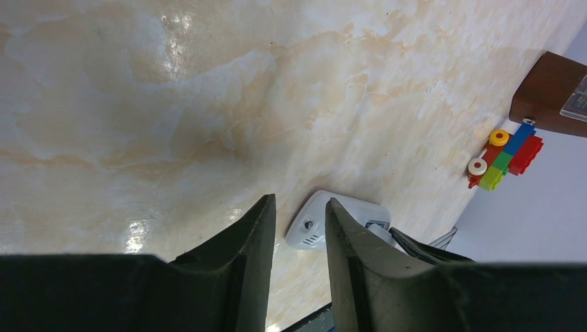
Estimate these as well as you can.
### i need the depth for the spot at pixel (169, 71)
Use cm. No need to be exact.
10cm, roughly.

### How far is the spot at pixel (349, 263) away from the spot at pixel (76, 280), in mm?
Just about 57mm.

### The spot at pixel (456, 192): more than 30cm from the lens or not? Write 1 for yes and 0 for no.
1

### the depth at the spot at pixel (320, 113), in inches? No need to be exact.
7in.

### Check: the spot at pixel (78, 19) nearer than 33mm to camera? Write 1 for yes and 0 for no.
0

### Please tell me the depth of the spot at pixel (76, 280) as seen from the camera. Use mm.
32mm, roughly.

